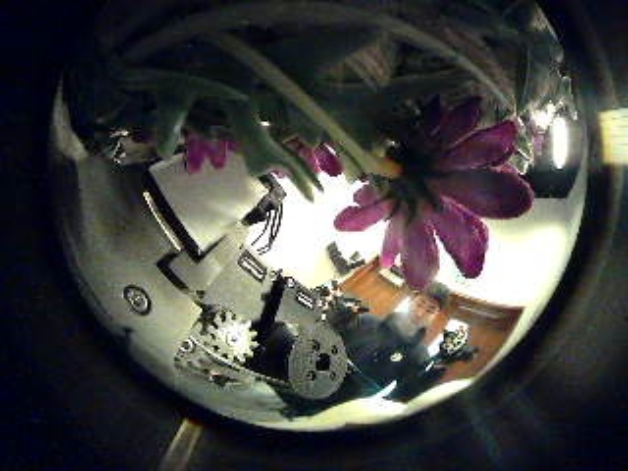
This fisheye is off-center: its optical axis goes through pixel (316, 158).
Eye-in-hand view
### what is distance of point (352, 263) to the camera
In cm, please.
Roughly 110.2cm.

